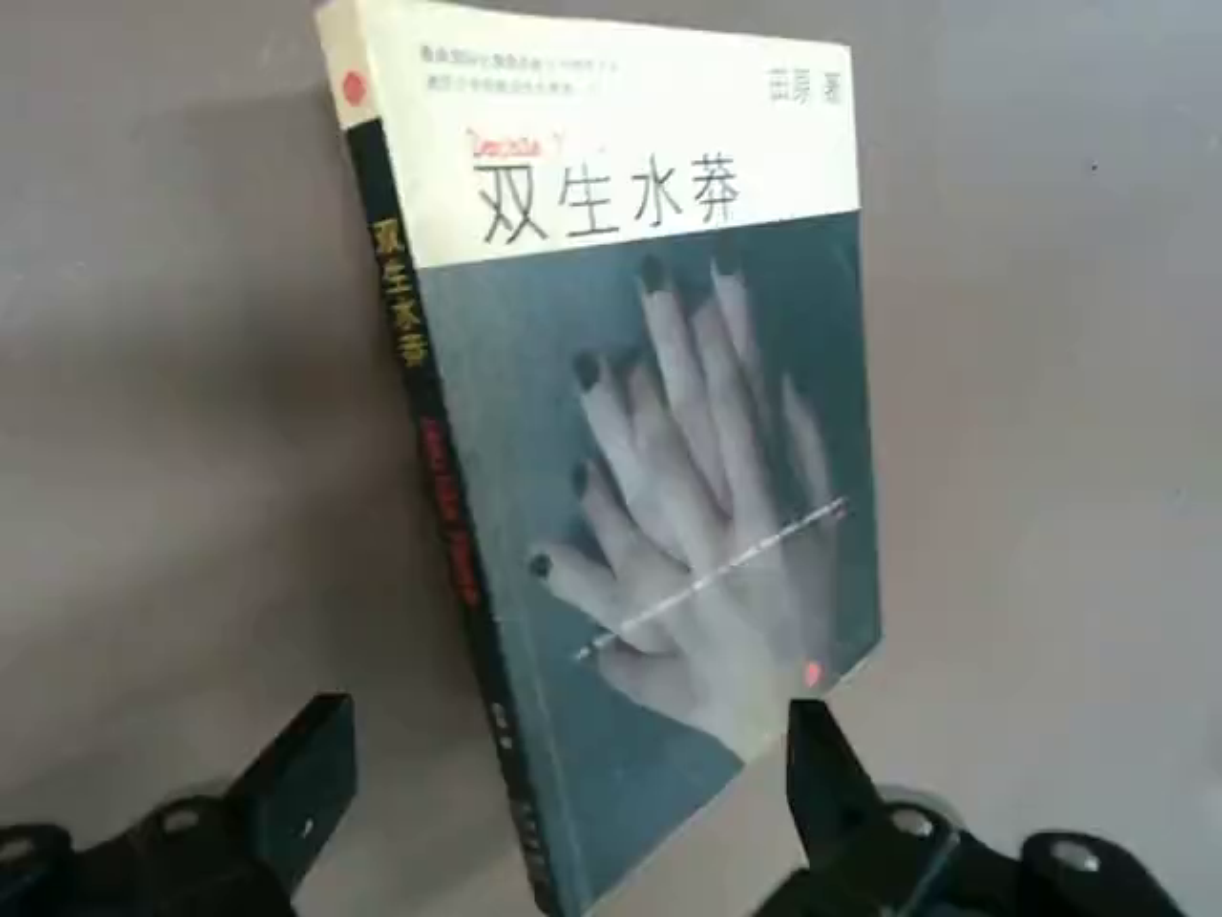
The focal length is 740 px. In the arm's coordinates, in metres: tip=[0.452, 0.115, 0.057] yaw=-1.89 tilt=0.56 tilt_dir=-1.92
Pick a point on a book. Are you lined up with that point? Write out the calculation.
Book: at (619, 478)
Spot straight below the gripper: (538, 678)
Gap right in the picture ≈ 0.028 m
Gap up in the picture ≈ 0.043 m
Picture right, in the arm's axes = (cos(yaw), sin(yaw)) = (cos(-1.89), sin(-1.89)) = (-0.314, -0.949)
Picture up, in the arm's axes = (-sin(yaw), cos(yaw)) = (0.949, -0.314)
Move = gap right × picture right + gap up × picture up = 0.028 × (-0.314, -0.949) + 0.043 × (0.949, -0.314) = (0.032, -0.040) m
New position = tip + move = (0.452, 0.115) + (0.032, -0.040) = (0.484, 0.075) m
Length of the move = √(0.032² + (-0.040)²) = 0.051 m
Lined up (within 0.02 m)? 0.051 ≥ 0.02, so no
